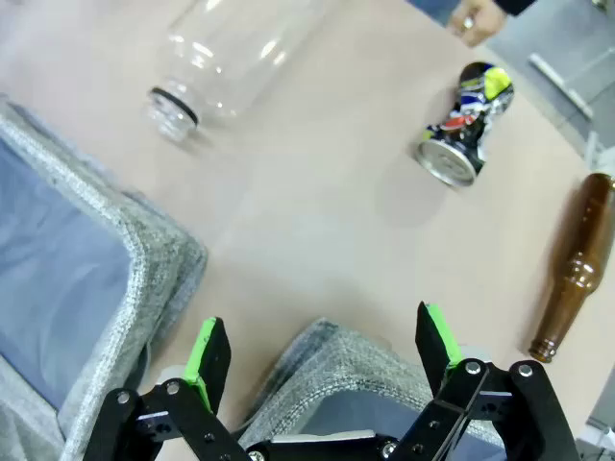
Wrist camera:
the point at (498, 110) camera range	0.26 m
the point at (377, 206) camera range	0.28 m
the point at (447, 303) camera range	0.27 m
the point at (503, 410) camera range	0.09 m
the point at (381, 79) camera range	0.29 m
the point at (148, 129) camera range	0.28 m
